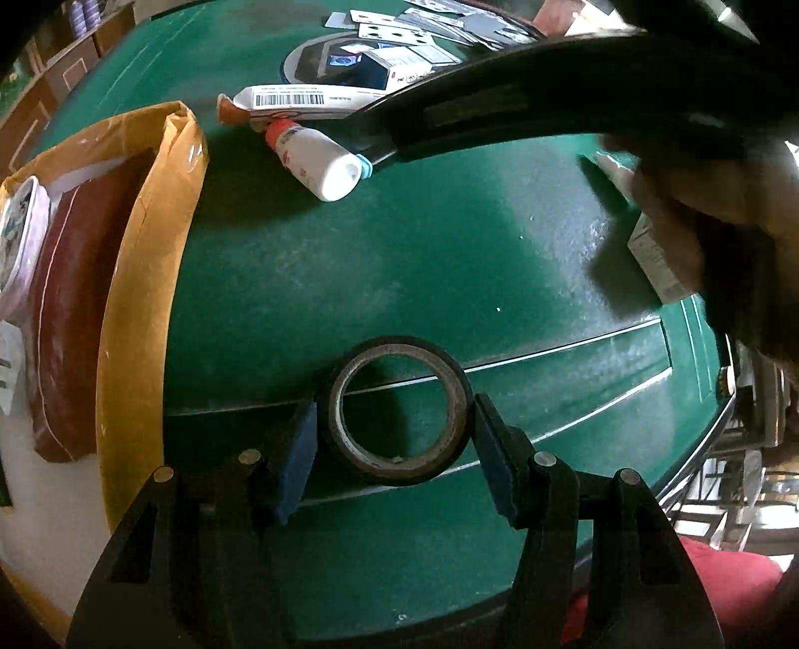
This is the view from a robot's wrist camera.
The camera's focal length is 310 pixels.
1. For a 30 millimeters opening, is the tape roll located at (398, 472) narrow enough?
No.
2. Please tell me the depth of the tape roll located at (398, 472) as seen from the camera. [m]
0.097
